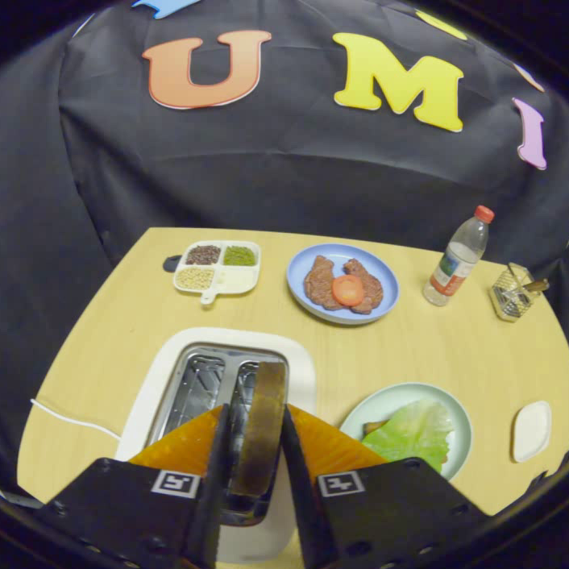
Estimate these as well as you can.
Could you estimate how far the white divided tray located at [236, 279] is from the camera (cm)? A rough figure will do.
46 centimetres
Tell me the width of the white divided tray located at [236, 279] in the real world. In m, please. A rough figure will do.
0.16 metres
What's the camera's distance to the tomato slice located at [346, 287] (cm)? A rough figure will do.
43 centimetres
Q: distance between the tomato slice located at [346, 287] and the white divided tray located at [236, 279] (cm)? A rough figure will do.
19 centimetres
